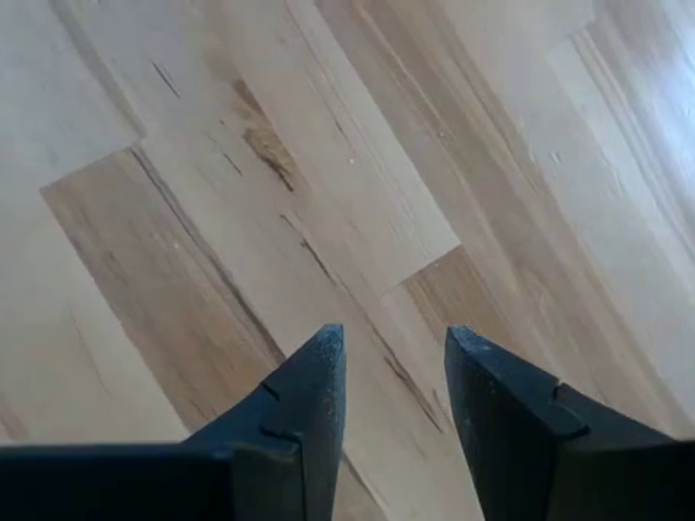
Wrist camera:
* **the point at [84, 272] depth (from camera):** 17 cm.
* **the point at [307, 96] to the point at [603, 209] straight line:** 15 cm.
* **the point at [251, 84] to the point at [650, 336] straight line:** 21 cm.
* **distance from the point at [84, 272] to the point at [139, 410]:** 5 cm.
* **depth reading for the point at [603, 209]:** 22 cm.
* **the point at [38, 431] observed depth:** 16 cm.
